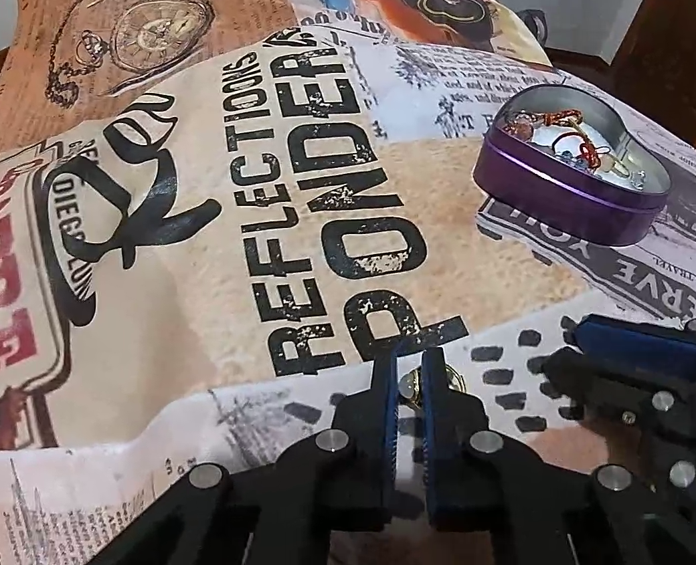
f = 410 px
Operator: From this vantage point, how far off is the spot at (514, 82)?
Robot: about 24.2 centimeters
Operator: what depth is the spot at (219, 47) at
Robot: about 35.2 centimeters
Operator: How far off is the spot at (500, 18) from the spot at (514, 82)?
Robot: about 41.7 centimeters
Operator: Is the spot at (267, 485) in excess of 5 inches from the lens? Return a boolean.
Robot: false
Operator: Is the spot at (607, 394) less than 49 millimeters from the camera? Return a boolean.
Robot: false
